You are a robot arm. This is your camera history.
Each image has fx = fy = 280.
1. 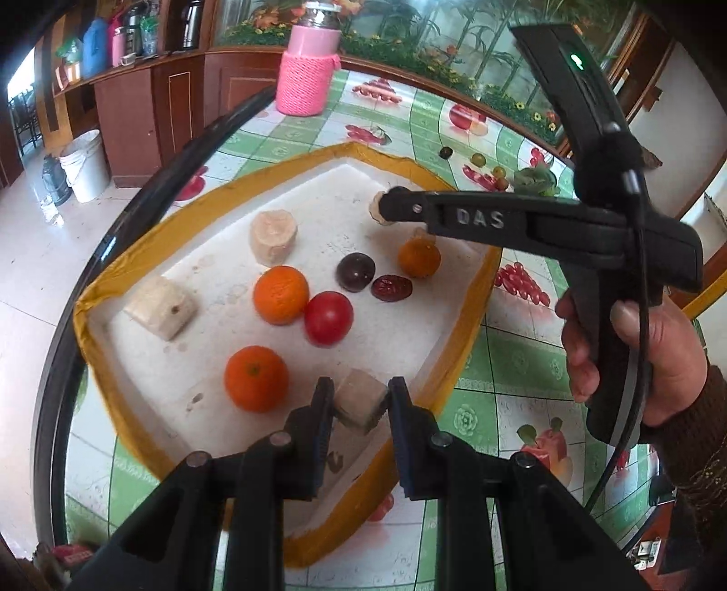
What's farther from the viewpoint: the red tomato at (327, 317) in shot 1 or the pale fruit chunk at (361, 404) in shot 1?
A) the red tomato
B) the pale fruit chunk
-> A)
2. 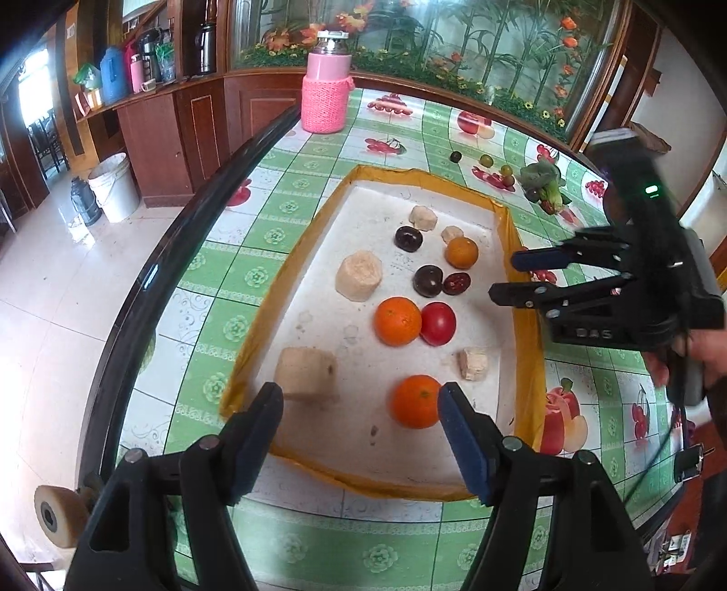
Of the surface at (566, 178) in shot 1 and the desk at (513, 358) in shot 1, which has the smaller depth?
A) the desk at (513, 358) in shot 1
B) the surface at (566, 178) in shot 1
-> A)
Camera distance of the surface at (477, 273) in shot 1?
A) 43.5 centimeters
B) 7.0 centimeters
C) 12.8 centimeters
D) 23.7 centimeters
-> D)
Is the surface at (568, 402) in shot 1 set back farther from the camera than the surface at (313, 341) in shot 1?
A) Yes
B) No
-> A)
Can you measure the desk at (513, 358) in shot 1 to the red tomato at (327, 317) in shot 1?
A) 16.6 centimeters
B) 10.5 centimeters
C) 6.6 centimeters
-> A)
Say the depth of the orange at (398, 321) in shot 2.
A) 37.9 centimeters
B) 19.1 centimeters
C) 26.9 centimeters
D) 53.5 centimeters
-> B)
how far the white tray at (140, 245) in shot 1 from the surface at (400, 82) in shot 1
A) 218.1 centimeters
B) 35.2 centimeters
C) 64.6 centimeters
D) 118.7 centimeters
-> D)
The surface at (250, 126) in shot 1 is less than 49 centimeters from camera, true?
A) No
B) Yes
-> B)
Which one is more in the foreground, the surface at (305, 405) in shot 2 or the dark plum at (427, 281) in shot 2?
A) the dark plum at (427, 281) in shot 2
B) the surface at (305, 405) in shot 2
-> B)
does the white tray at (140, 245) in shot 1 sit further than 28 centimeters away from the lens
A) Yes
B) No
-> B)
